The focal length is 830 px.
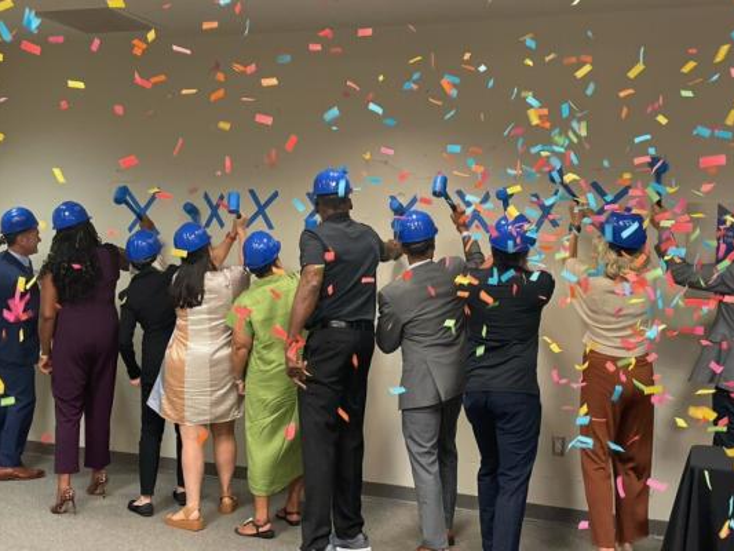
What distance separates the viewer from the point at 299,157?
16.7ft

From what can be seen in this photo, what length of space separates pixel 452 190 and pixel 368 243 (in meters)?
0.93

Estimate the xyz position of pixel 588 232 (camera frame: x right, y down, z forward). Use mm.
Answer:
(1182, -231, 4446)

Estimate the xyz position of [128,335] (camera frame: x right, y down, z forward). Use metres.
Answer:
(-1.35, 0.34, 4.72)

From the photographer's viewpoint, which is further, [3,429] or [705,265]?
[3,429]

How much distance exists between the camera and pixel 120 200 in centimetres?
514

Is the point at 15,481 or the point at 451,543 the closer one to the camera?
the point at 451,543

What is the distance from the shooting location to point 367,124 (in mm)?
4930

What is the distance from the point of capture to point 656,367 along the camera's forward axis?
4368 mm

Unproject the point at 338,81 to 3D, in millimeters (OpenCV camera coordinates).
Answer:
(-173, -1155, 4980)

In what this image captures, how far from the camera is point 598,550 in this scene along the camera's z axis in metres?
4.02

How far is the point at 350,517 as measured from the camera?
4.11 m

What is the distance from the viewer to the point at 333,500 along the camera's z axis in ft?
13.5

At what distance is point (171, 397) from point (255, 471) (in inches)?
23.6

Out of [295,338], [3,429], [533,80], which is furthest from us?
[3,429]

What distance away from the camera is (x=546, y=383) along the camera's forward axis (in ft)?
15.1

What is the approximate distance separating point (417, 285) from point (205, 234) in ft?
4.03

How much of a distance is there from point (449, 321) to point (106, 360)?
6.87ft

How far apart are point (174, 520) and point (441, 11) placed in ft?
10.0

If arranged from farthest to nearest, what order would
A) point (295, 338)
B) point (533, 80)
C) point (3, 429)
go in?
point (3, 429)
point (533, 80)
point (295, 338)

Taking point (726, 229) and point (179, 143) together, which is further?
point (179, 143)

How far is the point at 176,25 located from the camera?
16.2 ft

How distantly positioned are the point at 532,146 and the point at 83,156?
9.95 feet
